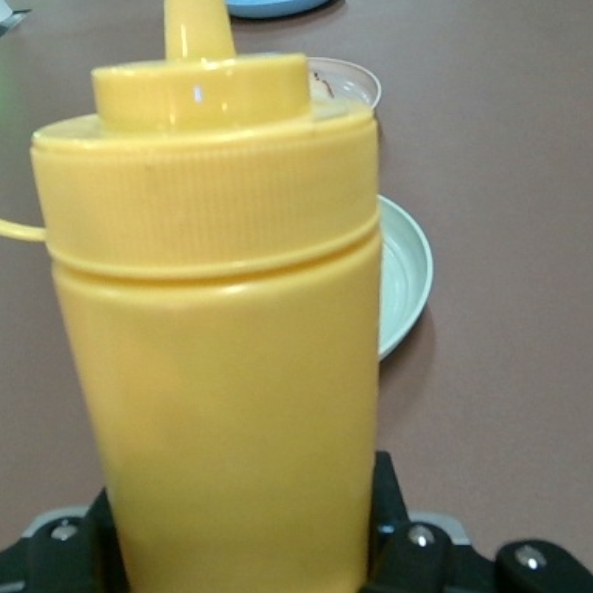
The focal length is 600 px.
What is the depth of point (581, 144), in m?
0.467
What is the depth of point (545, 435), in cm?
27.6
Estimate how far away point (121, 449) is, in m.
0.095
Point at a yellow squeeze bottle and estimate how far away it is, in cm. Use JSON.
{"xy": [211, 203], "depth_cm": 7.6}
